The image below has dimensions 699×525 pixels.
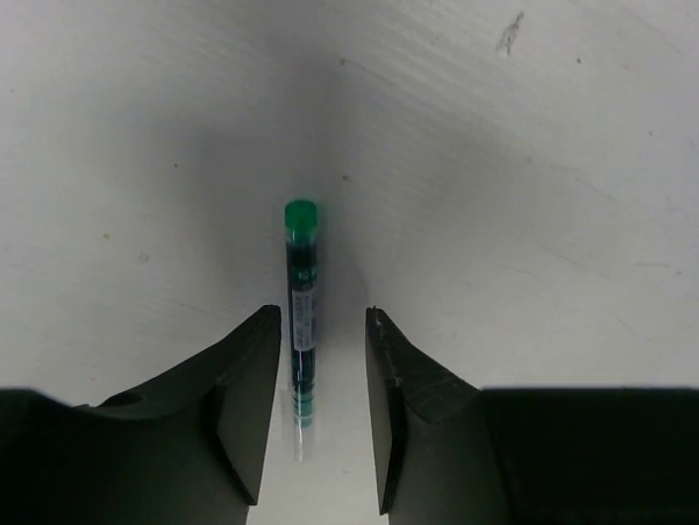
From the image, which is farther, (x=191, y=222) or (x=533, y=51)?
(x=191, y=222)

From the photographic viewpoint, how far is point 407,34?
0.11m

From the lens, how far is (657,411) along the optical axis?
1.31 inches

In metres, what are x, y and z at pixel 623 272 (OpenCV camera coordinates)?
(0.089, 0.003, 0.150)

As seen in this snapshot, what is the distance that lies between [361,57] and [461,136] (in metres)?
0.03

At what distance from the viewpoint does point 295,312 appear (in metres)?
0.16

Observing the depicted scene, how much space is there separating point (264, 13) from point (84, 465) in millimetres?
98

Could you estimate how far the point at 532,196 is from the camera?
0.434 feet

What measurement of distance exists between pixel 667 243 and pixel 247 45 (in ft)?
0.44

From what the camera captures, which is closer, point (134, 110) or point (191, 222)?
point (134, 110)

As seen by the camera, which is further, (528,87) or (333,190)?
(333,190)

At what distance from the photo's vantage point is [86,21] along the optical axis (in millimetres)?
105

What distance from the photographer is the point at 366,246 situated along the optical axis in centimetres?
14.6

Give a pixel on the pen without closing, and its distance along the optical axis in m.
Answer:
(304, 319), 0.160 m

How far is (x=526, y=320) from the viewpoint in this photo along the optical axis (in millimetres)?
166

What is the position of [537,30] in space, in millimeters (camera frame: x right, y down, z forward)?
(43, -53, 104)

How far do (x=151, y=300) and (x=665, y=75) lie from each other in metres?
0.17

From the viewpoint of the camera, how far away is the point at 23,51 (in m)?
0.11
